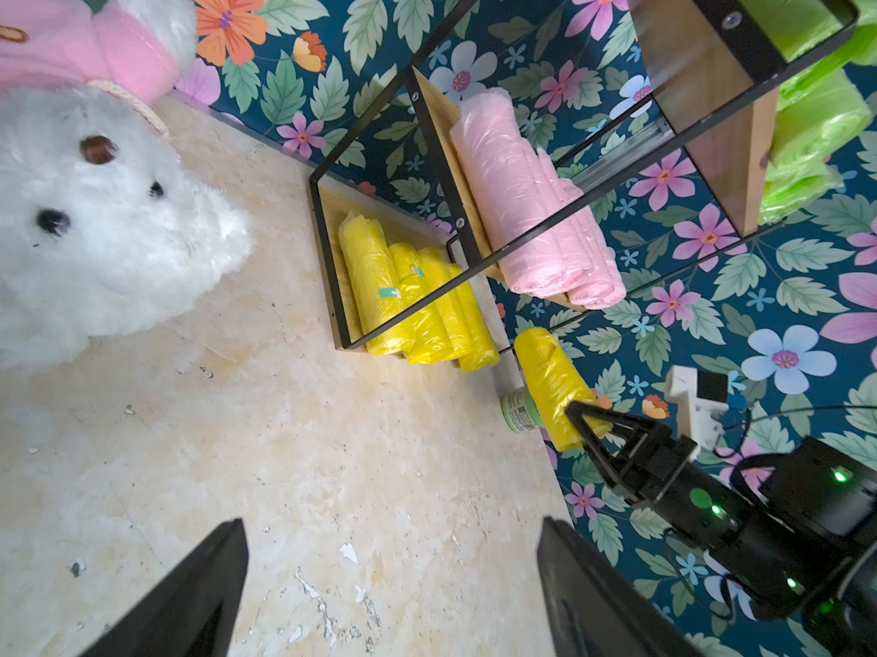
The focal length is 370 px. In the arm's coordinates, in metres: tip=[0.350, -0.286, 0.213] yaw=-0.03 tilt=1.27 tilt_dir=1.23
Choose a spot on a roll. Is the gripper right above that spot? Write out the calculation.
Roll: at (360, 236)
Spot straight below the gripper: (150, 595)
Offset right in the image ≈ 0.073 m
Offset up in the image ≈ 0.303 m
Image right, in the arm's axes = (cos(yaw), sin(yaw)) = (cos(-0.03), sin(-0.03)) = (1.000, -0.030)
Image up, in the arm's axes = (-sin(yaw), cos(yaw)) = (0.030, 1.000)
Move = offset right × image right + offset up × image up = 0.073 × (1.000, -0.030) + 0.303 × (0.030, 1.000) = (0.082, 0.301) m
Goal = tip + move = (0.350, -0.286) + (0.082, 0.301) = (0.432, 0.015) m
Distance to move = √(0.082² + 0.301²) = 0.312 m
Lined up (within 0.02 m)? 0.312 ≥ 0.02, so no
